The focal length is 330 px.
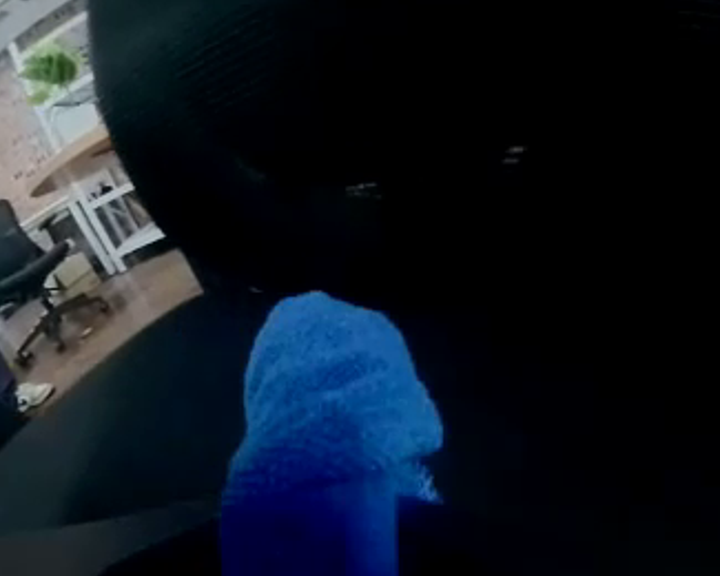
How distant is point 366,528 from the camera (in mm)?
62

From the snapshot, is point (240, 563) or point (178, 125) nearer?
point (240, 563)

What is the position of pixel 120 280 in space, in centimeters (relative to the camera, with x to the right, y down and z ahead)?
(-171.6, -9.0, 205.8)

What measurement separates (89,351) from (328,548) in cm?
186.5

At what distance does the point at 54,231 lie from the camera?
186.6 cm

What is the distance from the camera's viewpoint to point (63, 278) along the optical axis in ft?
6.05

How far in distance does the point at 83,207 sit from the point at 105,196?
197 mm

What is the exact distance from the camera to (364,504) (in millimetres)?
63

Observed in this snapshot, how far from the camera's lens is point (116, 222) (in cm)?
233.1

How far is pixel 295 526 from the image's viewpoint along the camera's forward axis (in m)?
0.06

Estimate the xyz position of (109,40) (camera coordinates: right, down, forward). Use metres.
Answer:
(-0.119, -0.129, 0.121)

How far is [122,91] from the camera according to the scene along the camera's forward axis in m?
0.14

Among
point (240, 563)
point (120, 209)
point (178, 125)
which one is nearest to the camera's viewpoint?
point (240, 563)

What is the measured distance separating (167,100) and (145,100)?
1.5 centimetres

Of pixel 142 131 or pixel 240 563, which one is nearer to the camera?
pixel 240 563

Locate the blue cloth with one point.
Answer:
(328, 428)

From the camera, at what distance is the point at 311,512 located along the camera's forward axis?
0.202 ft

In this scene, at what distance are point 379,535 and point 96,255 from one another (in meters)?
2.98
